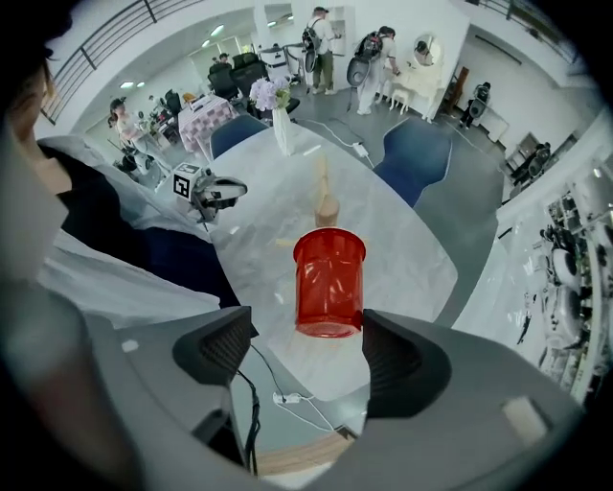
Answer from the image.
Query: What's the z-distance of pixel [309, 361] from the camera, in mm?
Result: 345 mm
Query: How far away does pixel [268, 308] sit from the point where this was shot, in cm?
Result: 40.7 cm
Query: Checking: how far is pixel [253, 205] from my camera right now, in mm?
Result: 537 mm
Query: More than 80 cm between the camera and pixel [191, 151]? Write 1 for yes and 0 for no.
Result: 1
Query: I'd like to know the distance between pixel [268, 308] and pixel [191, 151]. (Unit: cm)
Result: 198.6 cm
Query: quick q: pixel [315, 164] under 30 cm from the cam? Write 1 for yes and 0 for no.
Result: 0
